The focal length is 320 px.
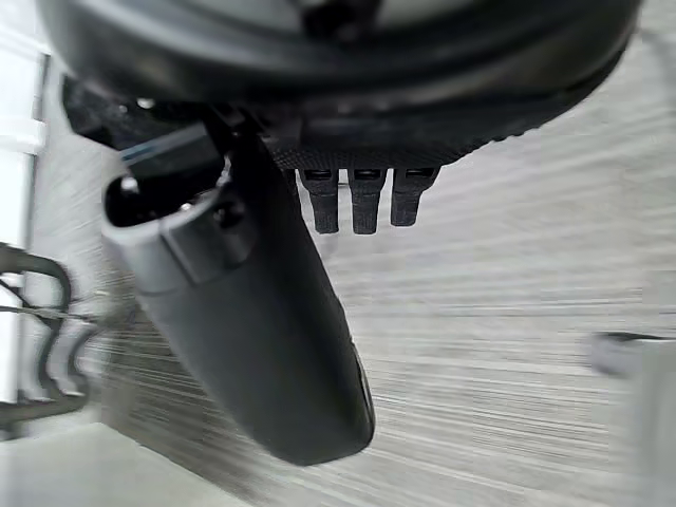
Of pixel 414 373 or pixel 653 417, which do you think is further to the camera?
pixel 414 373

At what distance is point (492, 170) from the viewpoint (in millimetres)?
567

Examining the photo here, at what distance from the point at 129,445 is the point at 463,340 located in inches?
50.91

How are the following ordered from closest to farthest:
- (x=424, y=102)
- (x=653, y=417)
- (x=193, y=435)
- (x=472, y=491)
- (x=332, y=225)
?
(x=424, y=102), (x=332, y=225), (x=653, y=417), (x=472, y=491), (x=193, y=435)

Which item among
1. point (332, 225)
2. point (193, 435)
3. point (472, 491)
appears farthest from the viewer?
point (193, 435)

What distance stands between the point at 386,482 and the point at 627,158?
70.2cm

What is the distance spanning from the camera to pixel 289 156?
78mm

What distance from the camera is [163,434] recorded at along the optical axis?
1.13m

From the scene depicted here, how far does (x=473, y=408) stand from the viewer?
555 mm

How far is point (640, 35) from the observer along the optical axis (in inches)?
18.04

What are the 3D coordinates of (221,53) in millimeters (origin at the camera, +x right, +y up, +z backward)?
(-15, 24, -38)

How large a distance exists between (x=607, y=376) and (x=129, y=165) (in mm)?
607

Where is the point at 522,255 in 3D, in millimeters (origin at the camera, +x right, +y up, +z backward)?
(296, 7, -528)

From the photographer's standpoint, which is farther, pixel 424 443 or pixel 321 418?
pixel 424 443

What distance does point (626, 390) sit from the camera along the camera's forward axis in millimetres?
442

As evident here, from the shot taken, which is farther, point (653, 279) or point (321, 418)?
point (653, 279)

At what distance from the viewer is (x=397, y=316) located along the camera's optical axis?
0.65m

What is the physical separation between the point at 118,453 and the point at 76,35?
1489mm

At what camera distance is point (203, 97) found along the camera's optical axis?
4.3 centimetres

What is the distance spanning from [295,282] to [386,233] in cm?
64.0

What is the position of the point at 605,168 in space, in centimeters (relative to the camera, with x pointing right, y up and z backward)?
(39.3, 13.7, -47.4)

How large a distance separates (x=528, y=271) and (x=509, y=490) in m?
0.36

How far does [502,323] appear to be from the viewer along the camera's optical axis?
0.54 metres
